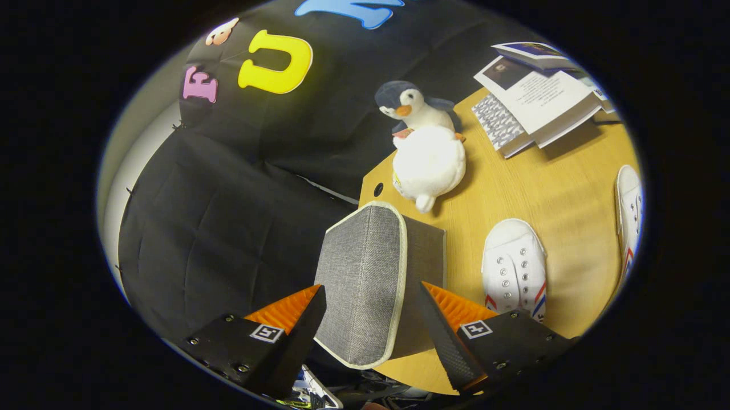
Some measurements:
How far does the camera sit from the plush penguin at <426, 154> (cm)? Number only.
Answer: 30.9
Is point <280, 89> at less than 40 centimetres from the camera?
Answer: Nope.
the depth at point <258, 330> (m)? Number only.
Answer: 0.062
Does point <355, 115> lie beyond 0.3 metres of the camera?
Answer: Yep.
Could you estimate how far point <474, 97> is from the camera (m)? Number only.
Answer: 0.371
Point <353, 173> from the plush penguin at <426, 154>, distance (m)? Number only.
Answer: 0.683
